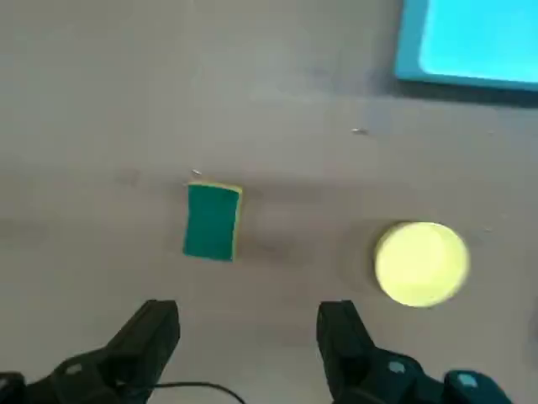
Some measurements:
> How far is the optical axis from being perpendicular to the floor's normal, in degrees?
78
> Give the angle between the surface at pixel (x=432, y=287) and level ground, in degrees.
50
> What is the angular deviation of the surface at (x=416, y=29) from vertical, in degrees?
3
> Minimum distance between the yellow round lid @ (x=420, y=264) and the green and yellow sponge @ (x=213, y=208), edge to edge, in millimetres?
187
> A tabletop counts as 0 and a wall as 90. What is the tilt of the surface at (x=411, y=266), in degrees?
8
